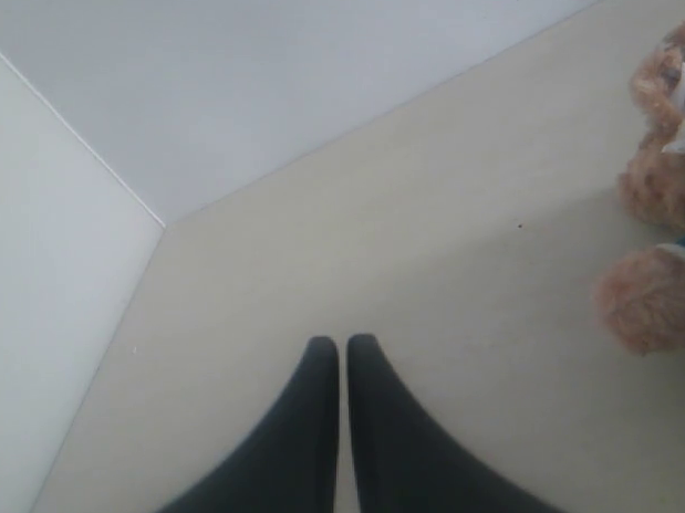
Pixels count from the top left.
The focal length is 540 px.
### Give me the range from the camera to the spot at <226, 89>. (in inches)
roughly 22.7 in

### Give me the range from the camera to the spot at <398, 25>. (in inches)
roughly 21.0 in

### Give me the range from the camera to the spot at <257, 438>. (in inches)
roughly 3.1 in

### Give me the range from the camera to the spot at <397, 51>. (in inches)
roughly 21.6 in

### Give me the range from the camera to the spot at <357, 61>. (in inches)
roughly 21.9 in

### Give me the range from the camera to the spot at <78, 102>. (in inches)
roughly 23.3 in

